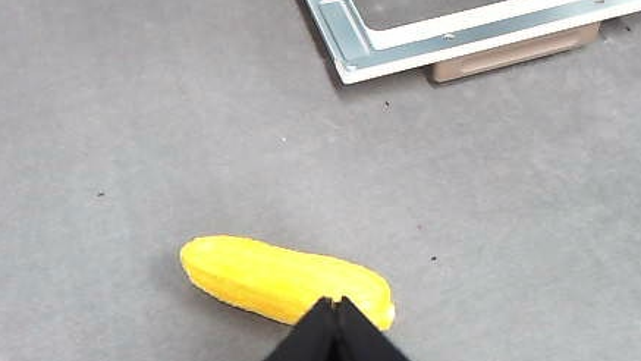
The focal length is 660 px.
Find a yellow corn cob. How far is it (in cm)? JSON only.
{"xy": [275, 282], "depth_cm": 37.8}
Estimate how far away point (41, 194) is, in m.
0.463
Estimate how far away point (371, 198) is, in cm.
45.5
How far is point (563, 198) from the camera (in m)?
0.450
